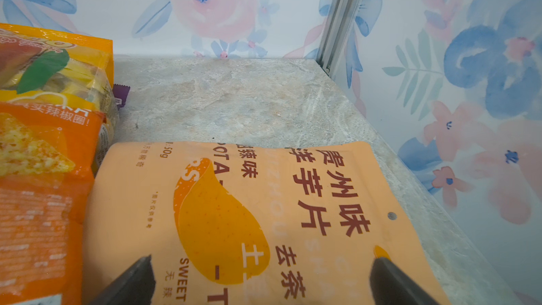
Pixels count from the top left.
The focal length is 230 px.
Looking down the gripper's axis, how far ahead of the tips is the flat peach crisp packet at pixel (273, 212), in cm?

Approximately 8 cm

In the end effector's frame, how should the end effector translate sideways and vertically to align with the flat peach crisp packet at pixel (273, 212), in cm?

Right by 1 cm / down by 4 cm

